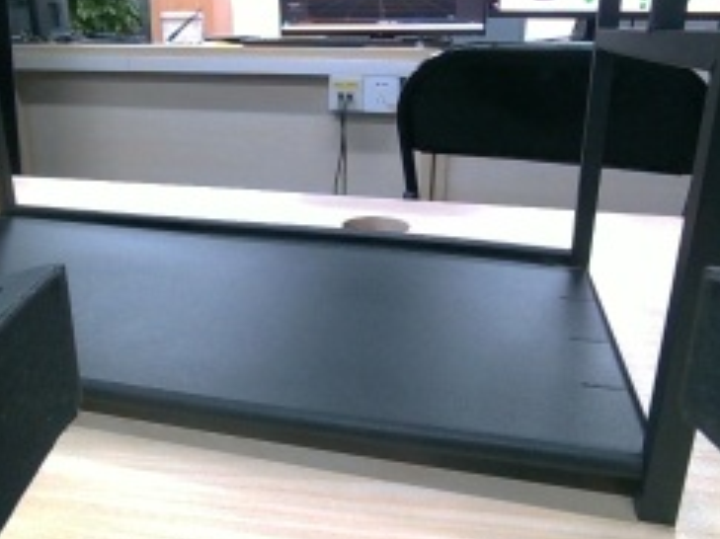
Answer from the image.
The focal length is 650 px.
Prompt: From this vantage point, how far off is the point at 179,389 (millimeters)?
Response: roughly 278 millimetres

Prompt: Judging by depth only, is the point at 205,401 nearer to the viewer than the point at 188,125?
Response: yes

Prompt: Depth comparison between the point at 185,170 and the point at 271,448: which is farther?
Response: the point at 185,170

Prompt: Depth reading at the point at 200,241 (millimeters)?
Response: roughly 476 millimetres

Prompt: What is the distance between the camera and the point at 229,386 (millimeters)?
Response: roughly 283 millimetres

